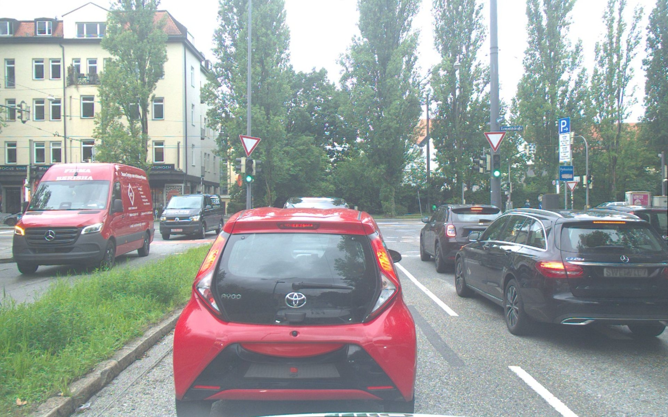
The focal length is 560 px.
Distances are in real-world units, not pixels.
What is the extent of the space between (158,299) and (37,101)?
6085 centimetres

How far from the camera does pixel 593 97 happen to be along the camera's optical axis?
60410 millimetres

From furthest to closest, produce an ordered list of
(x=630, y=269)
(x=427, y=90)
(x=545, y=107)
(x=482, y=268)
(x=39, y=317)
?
1. (x=545, y=107)
2. (x=427, y=90)
3. (x=482, y=268)
4. (x=630, y=269)
5. (x=39, y=317)

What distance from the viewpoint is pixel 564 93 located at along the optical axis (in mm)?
58731

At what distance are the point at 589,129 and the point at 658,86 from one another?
10.1 m

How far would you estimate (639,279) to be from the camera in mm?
5884

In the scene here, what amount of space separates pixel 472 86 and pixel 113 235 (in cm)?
5318

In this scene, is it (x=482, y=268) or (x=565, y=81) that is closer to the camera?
(x=482, y=268)

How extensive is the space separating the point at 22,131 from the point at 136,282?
6089cm

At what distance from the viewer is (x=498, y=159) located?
60.6 meters

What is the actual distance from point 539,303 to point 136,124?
53.0 m

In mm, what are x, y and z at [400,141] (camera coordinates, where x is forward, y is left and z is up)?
(53406, -5836, 5795)

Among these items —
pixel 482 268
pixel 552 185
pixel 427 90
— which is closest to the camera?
pixel 482 268

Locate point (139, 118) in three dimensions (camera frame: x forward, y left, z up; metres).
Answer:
(59.16, 21.05, 8.73)

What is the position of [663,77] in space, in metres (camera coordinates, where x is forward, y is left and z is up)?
(59.26, -34.18, 12.84)

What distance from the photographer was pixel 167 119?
59032 millimetres

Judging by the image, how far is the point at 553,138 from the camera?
57805 millimetres

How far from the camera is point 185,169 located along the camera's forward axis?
59.9 metres

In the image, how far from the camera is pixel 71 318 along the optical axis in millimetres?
5228

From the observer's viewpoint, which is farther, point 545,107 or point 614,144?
point 614,144

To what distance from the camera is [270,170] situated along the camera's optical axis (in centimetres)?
5301

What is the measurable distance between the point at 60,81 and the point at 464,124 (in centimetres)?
4272
